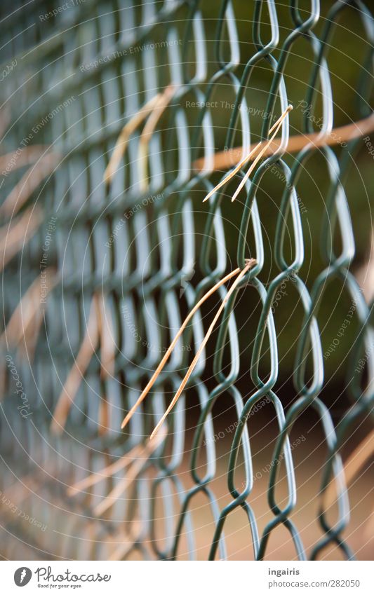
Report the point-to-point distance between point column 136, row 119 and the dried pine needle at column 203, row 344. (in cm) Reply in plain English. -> ~11.8 cm
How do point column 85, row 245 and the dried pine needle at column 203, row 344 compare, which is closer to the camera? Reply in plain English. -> the dried pine needle at column 203, row 344
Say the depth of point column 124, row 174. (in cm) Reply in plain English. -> Roughly 42.3 cm from the viewpoint.
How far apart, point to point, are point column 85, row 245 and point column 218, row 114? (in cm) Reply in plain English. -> Somewhere around 9.7 cm.
